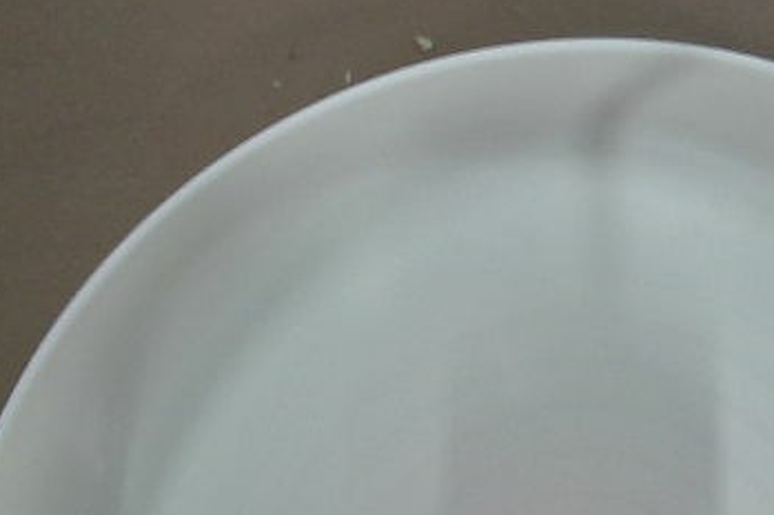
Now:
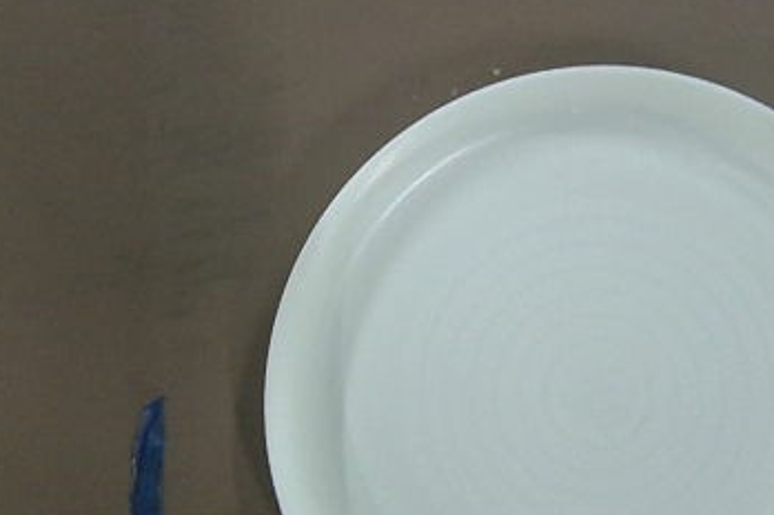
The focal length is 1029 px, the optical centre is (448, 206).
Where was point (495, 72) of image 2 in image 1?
[423, 42]
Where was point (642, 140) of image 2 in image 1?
[683, 179]
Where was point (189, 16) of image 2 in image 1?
out of view
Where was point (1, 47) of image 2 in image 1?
out of view
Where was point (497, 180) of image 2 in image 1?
[417, 244]
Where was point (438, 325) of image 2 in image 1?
[299, 504]
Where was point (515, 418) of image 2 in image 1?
out of view
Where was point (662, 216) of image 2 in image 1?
[714, 317]
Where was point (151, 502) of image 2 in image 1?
out of view
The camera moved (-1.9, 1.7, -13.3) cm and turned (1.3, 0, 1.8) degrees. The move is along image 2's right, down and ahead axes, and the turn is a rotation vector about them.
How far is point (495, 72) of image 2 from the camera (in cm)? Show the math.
Same point in image 1: (423, 42)
Lens distortion: small
With the camera's turn undone = (423, 42) rotated by (-1.3, 0, -1.8) degrees = (418, 67)
Disparity in x = 418 - 495 = -77 px
Pixels from centre = 418 - 448 = -30 px
Depth = (focal length × move right - pixels from centre × move ahead) / disparity = (1029 × (-1.9) - (-30) × (-13.3)) / (-77) = (-1955.1 - 399) / (-77) = -2354.1 / (-77) = 30.6 cm
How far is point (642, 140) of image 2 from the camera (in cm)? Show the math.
Same point in image 1: (683, 179)
Lens distortion: small
With the camera's turn undone = (683, 179) rotated by (-1.3, 0, -1.8) degrees = (682, 195)
Disparity in y = 195 - 140 = 55 px
Pixels from centre = 195 - 206 = -11 px
Depth = (focal length × move down - pixels from centre × move ahead) / disparity = (1029 × 1.7 - (-11) × (-13.3)) / 55 = (1749.3 - 146.3) / 55 = 1603 / 55 = 29.1 cm
